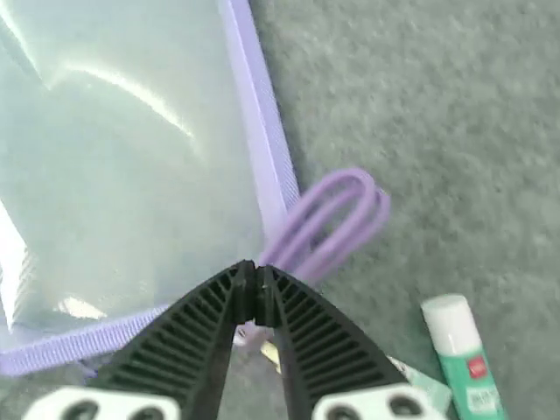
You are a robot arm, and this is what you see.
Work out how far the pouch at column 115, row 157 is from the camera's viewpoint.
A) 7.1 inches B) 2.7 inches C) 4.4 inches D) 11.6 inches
A
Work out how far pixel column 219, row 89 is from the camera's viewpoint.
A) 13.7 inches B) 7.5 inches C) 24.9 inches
B
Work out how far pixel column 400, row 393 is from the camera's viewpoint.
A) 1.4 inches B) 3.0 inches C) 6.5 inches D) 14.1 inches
B
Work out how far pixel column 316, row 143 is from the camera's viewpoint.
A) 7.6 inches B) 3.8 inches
A
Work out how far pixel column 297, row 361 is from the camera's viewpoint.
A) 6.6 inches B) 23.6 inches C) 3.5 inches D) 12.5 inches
C
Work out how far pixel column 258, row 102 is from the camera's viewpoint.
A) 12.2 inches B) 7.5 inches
B
